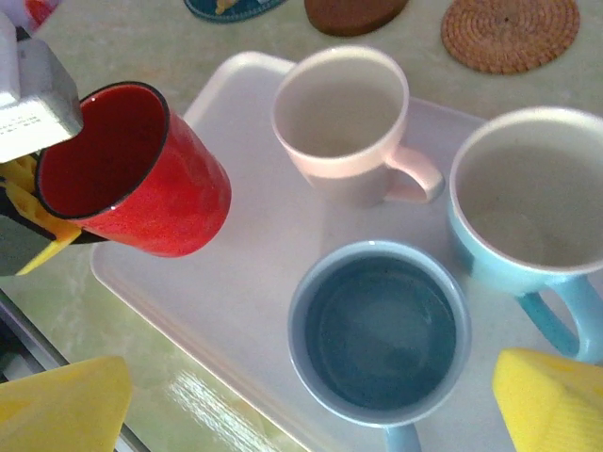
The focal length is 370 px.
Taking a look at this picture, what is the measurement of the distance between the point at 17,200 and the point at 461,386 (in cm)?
27.9

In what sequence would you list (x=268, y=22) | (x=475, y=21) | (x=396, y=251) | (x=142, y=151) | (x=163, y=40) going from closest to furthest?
1. (x=396, y=251)
2. (x=142, y=151)
3. (x=475, y=21)
4. (x=268, y=22)
5. (x=163, y=40)

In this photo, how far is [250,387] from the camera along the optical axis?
26.9cm

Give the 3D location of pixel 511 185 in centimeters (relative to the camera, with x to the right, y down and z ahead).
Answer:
(13.1, -2.6, 23.0)

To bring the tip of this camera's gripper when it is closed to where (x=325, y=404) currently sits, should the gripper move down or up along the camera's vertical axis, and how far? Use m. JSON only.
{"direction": "down", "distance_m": 0.048}

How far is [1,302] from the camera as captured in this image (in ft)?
1.198

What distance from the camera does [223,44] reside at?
410 mm

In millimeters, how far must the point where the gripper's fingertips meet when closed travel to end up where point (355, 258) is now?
122

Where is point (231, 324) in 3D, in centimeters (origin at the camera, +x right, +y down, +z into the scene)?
(-5.8, 7.8, 29.1)

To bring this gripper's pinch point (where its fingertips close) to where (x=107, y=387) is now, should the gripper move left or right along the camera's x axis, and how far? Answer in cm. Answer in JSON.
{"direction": "left", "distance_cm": 4.8}

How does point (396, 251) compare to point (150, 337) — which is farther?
point (150, 337)

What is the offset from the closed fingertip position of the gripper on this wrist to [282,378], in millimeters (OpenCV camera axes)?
(-18, 74, 173)

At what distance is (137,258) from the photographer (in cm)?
33.5

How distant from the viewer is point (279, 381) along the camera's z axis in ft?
0.872

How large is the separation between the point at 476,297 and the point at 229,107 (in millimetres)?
283

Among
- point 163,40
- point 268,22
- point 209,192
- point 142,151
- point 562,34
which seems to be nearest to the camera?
point 209,192

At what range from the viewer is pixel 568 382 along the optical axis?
0.071 meters

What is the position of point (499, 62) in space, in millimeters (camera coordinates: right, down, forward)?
(164, -138, 305)

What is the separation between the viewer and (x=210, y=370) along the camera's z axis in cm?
27.4

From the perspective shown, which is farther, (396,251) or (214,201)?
(214,201)

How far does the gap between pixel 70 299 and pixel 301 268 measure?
23.0 centimetres

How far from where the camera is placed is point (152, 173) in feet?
0.609

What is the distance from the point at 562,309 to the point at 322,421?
173 millimetres

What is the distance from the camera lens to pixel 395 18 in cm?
35.7

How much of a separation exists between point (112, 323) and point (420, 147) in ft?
1.004

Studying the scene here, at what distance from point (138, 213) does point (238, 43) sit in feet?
0.943

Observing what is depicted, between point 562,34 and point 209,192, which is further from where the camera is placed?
point 562,34
